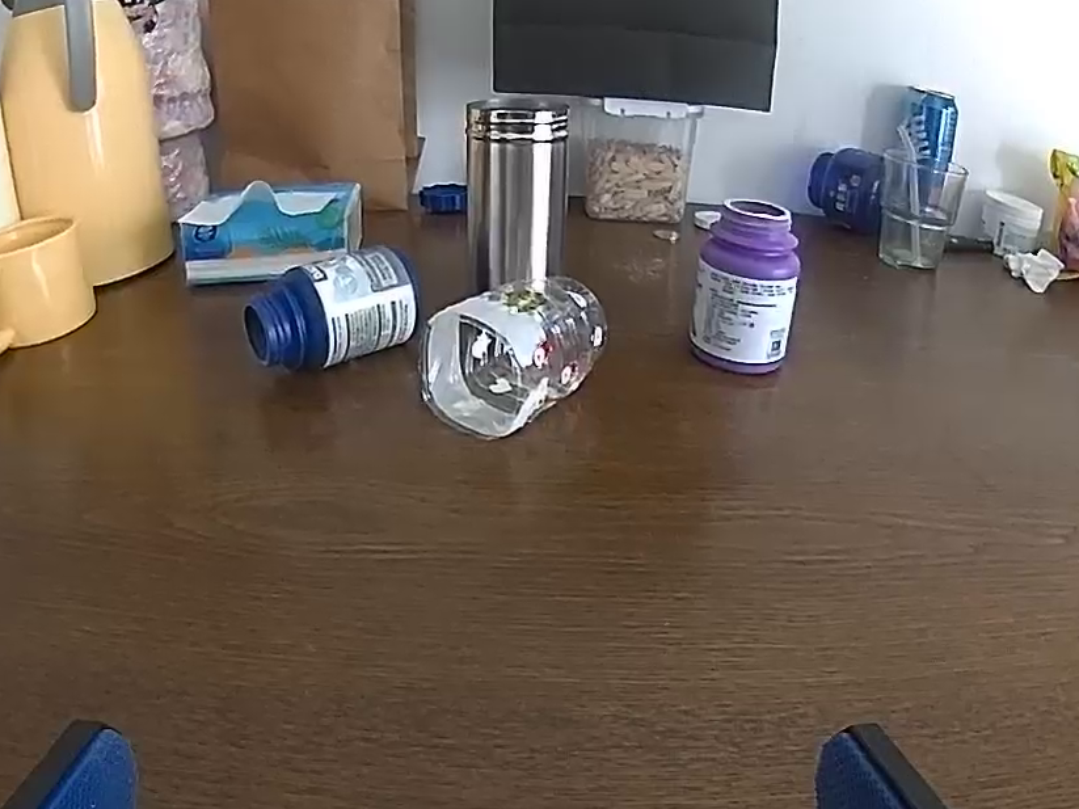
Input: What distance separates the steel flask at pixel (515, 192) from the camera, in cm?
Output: 46.3 centimetres
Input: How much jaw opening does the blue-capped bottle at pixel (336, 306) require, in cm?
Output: 6.3 centimetres
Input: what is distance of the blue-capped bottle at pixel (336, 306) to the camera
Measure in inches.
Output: 17.9 inches
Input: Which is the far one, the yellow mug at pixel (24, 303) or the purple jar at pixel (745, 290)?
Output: the yellow mug
